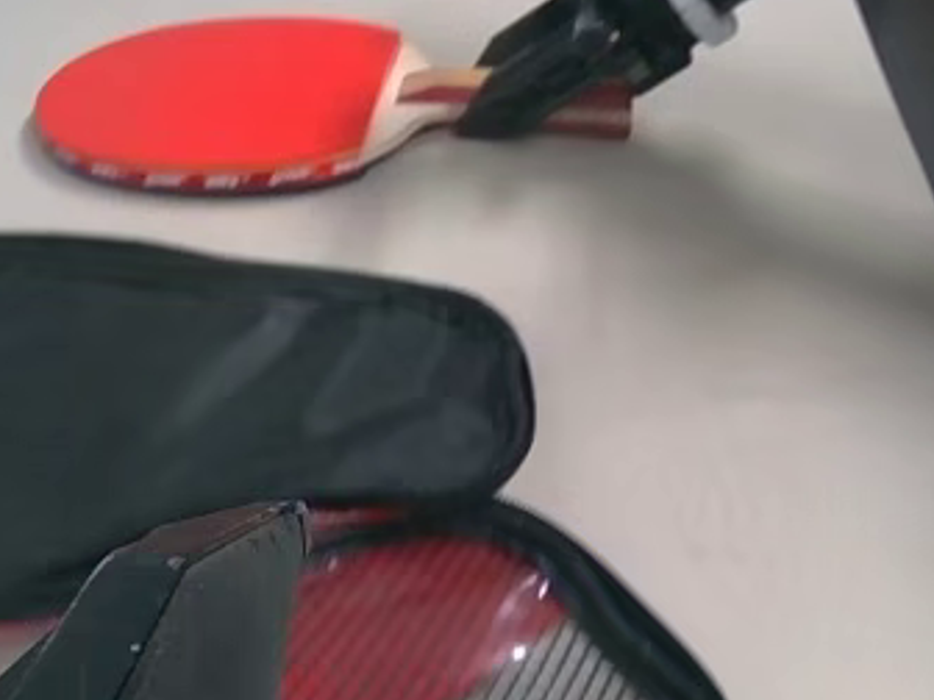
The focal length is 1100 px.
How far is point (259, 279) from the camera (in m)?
0.361
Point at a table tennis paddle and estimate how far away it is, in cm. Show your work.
Pixel: (268, 101)
Edge pixels: (37, 105), (462, 105)
Apparent span = 462 - 37 = 425 px
Real span: about 17.7 cm
Distance from the camera = focal length * real span / apparent span = 1100 * 17.7 / 425 = 45.8 cm
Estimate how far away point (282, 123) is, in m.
0.445
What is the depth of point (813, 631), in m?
0.274
